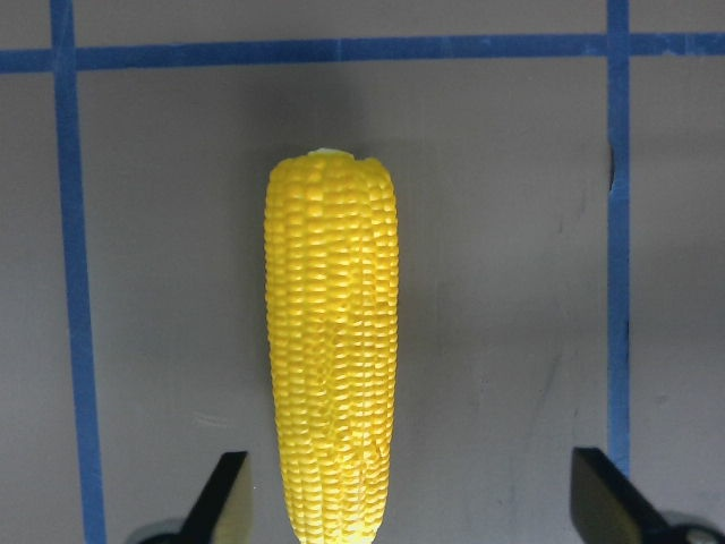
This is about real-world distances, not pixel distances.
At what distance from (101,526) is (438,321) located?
0.177m

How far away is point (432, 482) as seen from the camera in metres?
0.236

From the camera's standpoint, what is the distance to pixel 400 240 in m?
0.229

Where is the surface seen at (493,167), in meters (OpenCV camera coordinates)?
(0.055, -0.045, 0.228)

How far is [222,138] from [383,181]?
7.8cm

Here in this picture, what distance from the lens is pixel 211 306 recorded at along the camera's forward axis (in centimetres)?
22.9

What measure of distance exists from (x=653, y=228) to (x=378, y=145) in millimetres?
127

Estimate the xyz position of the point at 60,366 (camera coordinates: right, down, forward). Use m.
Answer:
(-0.134, 0.042, 0.228)

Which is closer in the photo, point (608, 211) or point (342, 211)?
point (342, 211)

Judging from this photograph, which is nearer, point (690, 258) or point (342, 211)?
point (342, 211)

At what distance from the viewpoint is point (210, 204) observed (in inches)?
8.89

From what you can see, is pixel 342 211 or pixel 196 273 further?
pixel 196 273

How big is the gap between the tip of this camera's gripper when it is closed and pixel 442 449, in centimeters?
8.1

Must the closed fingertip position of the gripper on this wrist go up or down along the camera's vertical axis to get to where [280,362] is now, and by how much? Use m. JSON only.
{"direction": "up", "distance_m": 0.025}

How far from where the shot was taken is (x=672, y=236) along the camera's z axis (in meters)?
0.232

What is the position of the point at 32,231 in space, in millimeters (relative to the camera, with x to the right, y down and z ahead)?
(-144, -17, 224)

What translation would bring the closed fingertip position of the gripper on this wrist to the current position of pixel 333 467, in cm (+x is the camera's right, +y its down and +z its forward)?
(-2.4, 1.3, 3.1)

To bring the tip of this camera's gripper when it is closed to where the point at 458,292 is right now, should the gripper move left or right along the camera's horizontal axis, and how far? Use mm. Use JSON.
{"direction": "right", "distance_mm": 28}

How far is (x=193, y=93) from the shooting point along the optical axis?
0.730 feet

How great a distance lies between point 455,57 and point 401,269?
0.094 m

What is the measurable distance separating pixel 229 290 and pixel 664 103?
8.14 inches

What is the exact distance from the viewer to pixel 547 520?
0.239 metres

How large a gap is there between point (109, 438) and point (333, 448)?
110 millimetres

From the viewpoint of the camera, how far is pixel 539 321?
0.233 meters

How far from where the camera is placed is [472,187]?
0.749 feet
